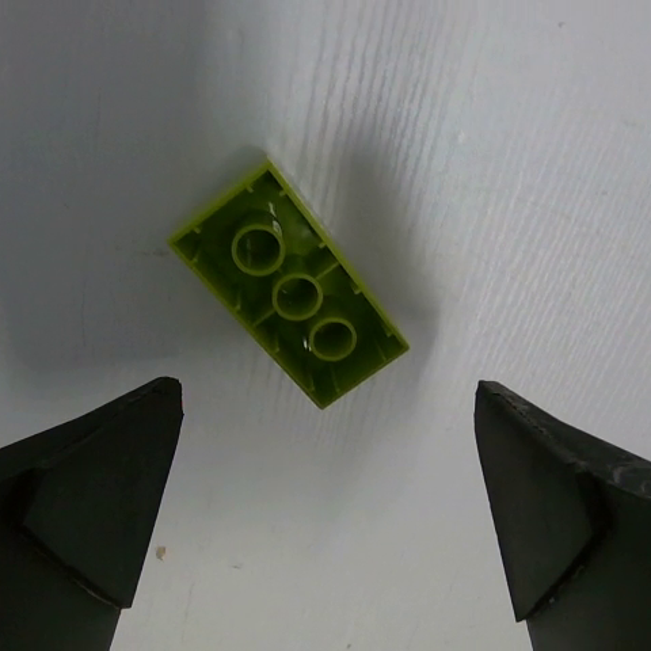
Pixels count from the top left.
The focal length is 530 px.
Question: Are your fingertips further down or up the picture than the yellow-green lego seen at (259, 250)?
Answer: Down.

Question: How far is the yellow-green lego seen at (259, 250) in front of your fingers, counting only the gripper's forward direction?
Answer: 2.0 centimetres.

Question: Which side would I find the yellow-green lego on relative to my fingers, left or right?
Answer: Left.

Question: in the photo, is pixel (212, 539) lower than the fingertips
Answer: Yes.

